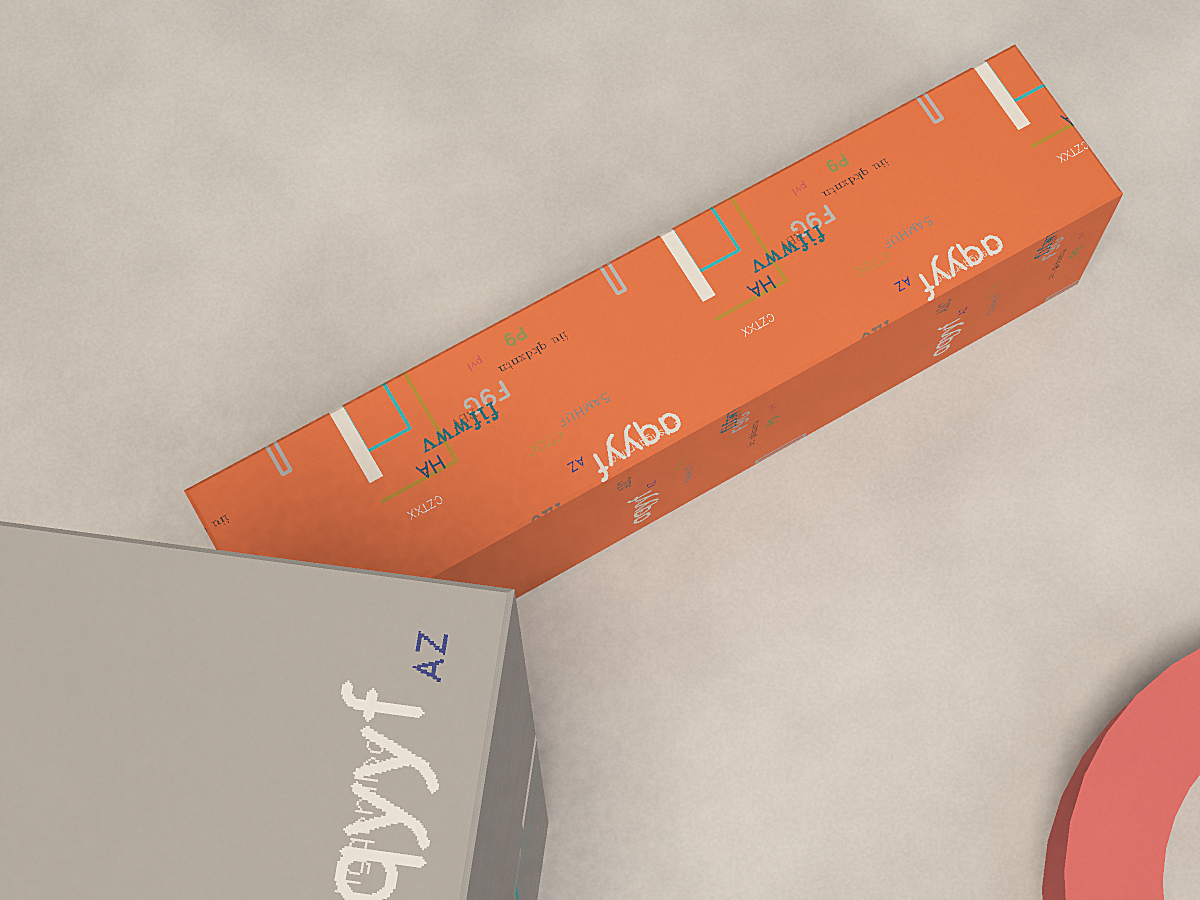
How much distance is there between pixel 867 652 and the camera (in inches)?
18.99

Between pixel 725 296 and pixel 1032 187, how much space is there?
2.69 inches

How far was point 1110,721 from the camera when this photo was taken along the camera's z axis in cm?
47.5

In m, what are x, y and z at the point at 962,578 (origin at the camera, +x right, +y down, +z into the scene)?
(0.079, 0.028, 0.488)

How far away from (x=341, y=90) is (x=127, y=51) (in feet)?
0.171

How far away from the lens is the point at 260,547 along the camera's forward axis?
1.441 feet

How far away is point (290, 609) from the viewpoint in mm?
293

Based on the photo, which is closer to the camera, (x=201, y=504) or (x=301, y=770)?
(x=301, y=770)

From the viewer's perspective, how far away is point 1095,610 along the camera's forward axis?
485mm

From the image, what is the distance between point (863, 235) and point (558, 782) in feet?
0.430

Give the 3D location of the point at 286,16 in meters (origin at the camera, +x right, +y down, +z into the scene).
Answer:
(-0.074, -0.103, 0.533)

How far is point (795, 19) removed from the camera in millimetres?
532

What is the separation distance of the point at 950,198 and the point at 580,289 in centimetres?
7.9

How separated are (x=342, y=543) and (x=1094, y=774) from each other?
0.157 meters

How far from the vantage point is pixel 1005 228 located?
1.512 ft

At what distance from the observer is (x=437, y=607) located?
0.293m

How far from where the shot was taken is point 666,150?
20.52 inches

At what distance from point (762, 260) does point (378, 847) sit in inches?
8.11

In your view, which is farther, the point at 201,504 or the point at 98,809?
the point at 201,504

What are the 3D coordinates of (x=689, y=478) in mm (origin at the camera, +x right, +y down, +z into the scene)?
(19, 6, 476)
